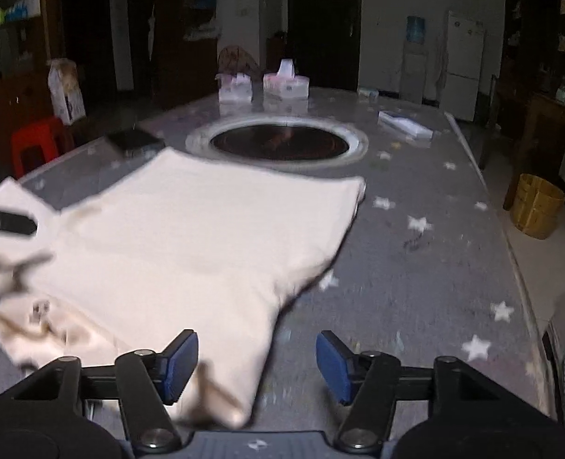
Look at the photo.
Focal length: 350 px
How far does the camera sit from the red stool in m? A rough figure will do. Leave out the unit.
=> 1.6
